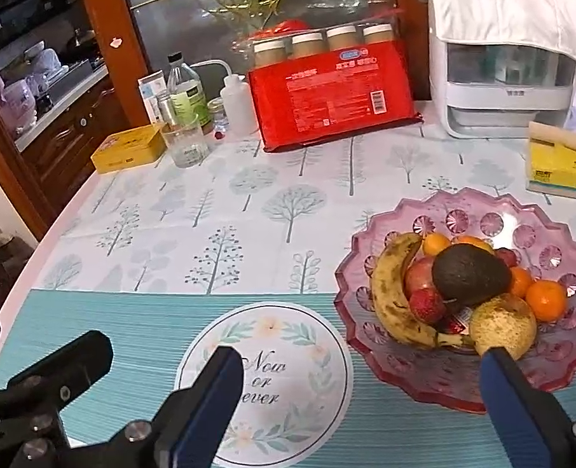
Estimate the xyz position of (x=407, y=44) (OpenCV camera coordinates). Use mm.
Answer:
(230, -391, 700)

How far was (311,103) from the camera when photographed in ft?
2.152

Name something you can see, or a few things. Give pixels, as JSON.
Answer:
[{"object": "pink glass bowl", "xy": [569, 357]}]

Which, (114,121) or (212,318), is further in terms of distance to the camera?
(114,121)

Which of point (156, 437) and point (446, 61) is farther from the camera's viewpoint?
point (446, 61)

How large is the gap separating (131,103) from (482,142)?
845mm

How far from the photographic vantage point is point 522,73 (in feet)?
1.681

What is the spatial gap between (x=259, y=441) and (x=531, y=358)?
0.281 m

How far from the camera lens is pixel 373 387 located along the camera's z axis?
36.0 centimetres

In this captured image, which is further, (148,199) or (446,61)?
(148,199)

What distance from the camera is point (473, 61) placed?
0.522 m

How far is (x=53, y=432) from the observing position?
8.3 centimetres

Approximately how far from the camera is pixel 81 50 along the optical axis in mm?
1771

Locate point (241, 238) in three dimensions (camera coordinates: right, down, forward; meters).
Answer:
(-0.069, 0.006, 0.567)

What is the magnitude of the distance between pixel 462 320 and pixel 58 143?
1756 mm

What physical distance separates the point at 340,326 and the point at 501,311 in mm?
180

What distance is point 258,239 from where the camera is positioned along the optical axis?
556 mm

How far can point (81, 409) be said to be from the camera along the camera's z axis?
415 mm
